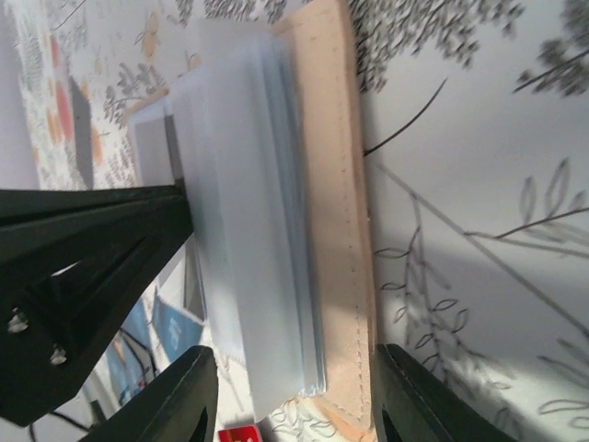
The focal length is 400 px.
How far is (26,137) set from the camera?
0.603 meters

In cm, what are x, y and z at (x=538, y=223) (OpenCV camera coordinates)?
(4.1, 0.0, 6.6)

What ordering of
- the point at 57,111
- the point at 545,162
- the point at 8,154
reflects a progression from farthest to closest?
the point at 8,154 > the point at 57,111 > the point at 545,162

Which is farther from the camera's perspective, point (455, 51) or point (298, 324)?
point (298, 324)

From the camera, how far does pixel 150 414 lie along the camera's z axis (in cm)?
6.1

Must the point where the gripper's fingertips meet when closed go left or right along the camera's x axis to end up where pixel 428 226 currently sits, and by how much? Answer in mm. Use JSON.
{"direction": "right", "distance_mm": 27}

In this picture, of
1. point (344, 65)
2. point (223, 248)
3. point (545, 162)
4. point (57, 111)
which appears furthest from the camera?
point (57, 111)

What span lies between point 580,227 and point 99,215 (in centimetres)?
12.3

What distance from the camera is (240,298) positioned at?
10.7 cm

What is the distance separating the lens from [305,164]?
0.103 meters

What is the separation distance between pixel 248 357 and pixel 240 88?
72 millimetres

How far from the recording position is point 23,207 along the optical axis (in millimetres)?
120

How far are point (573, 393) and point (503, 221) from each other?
0.031 meters

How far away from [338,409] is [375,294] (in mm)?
40

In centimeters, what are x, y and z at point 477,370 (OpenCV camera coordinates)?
(3.7, 3.0, 8.0)

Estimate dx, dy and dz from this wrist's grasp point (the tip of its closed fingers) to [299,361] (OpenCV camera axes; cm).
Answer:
(0.0, 0.6, 1.9)

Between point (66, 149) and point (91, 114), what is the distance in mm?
125

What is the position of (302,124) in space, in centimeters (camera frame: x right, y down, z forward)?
(0.2, -2.4, 10.1)

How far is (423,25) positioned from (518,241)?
0.143 ft

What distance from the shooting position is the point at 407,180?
8.5 cm

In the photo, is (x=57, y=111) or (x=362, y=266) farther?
(x=57, y=111)

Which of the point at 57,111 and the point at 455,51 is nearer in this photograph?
the point at 455,51

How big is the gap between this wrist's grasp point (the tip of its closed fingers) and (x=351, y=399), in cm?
2.4

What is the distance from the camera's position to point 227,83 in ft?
0.324

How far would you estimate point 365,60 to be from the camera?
0.087 m

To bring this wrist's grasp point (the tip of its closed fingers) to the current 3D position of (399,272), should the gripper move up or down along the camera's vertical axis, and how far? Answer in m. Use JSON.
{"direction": "up", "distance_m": 0.023}

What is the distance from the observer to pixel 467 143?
0.073 meters
